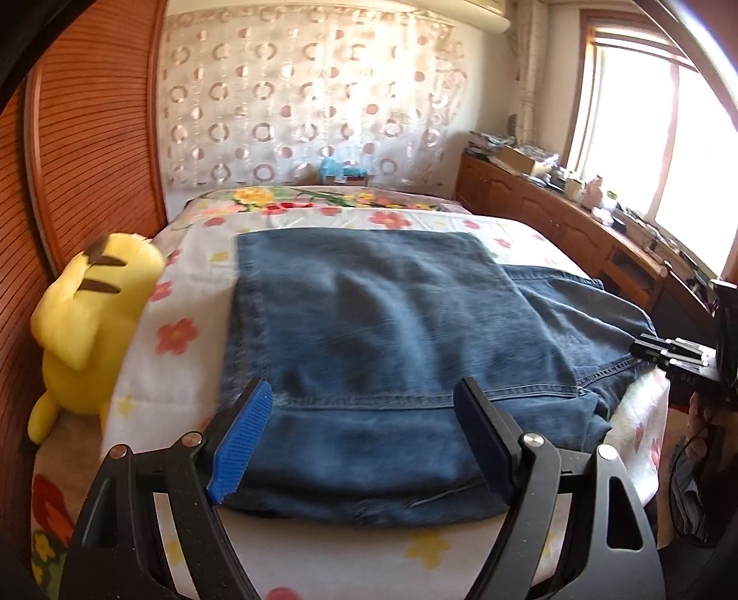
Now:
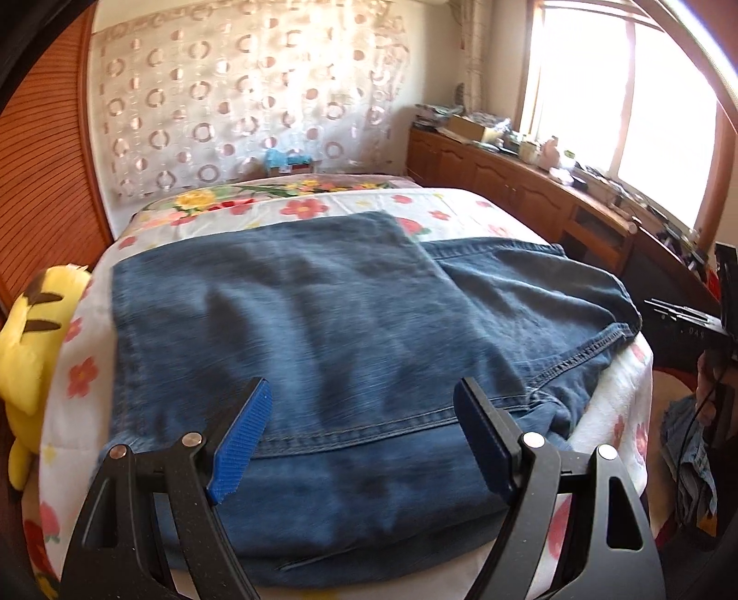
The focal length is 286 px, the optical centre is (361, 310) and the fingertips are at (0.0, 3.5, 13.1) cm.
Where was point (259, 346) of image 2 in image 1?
[389, 324]
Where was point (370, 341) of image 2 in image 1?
[472, 332]
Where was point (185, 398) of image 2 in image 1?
[316, 361]
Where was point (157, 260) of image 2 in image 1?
[282, 240]
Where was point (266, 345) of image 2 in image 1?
[395, 324]
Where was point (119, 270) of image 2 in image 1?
[244, 241]
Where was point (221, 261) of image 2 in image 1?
[346, 251]
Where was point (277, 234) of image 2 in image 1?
[392, 238]
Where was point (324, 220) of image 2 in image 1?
[426, 233]
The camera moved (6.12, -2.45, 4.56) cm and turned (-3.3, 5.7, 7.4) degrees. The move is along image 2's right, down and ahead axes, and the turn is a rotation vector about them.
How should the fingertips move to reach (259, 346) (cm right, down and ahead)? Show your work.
Same point in image 1: (389, 324)
Lens distortion: small
Without the rotation = (389, 324) rotated by (3.3, -5.7, -7.4) degrees = (361, 306)
Parallax in x = 361 − 259 = 102 px
Pixels from centre = 361 − 361 = 0 px
Depth = (focal length × move right − pixels from centre × move ahead) ÷ parallax = (286 × 6.12 − 0 × 4.56) ÷ 102 = (1750.32 − 0) ÷ 102 = 1750.32 ÷ 102 = 17.2 cm
Right of the camera ≈ -6.5 cm
Down from the camera ≈ 2.3 cm
From the fingertips = (right, down, depth) − fingertips = (-6.5, 2.3, 17.2) − (0.0, 3.5, 13.1) = (-6.5, -1.2, 4.1) cm
Is that point where the fingertips would close? no
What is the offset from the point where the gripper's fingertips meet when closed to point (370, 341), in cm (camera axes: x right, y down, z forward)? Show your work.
Same point in image 1: (472, 332)
Lens distortion: too large to triangulate
Estimated depth ≈ 17.9 cm
Right of the camera = (x − centre x) × depth ÷ focal length = (370 − 361) × 17.9 ÷ 286 = 0.6 cm
Down from the camera = (y − centre y) × depth ÷ focal length = (341 − 310) × 17.9 ÷ 286 = 1.9 cm
From the fingertips = (right, down, depth) − fingertips = (0.6, 1.9, 17.9) − (0.0, 3.5, 13.1) = (0.6, -1.6, 4.8) cm
Is that point where the fingertips would close? no
